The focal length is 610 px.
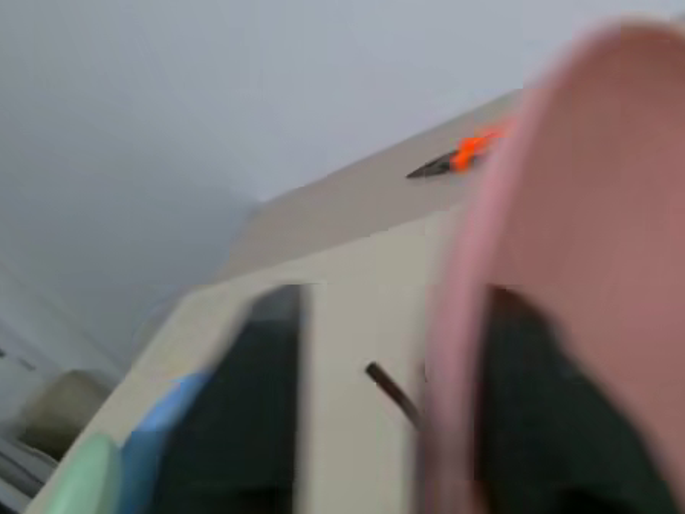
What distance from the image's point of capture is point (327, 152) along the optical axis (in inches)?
33.67

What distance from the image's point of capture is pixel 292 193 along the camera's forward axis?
92.0 cm

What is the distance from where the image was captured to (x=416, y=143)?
0.735 metres

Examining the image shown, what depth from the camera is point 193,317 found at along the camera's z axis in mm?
806

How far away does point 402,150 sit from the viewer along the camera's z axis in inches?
29.39

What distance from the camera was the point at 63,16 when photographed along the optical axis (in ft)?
2.788

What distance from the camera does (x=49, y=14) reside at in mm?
857

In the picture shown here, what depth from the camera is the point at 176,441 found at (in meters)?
0.065
